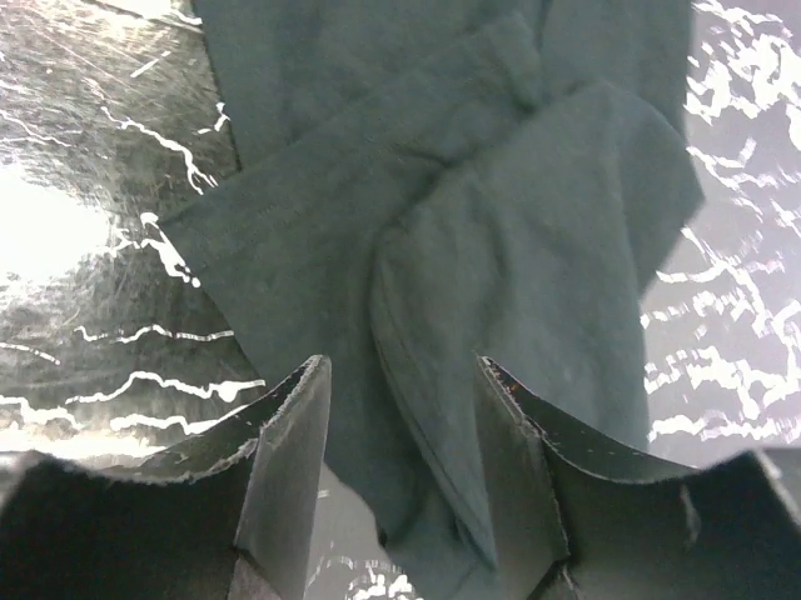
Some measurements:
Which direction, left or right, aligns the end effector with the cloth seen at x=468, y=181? right
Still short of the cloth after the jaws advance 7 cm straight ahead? yes
